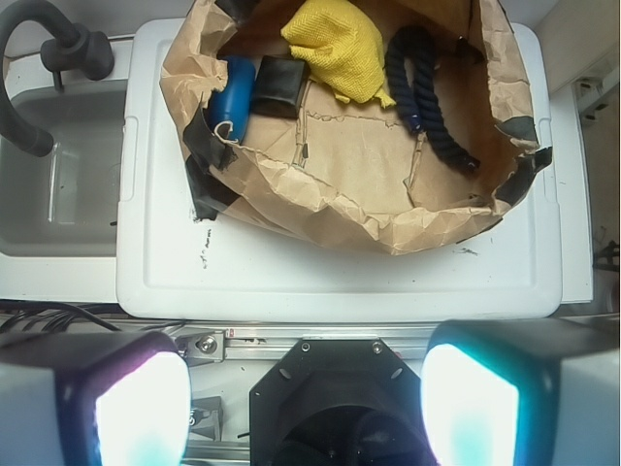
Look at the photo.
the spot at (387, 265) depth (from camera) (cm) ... 28
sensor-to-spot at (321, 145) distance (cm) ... 29
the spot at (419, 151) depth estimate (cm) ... 28
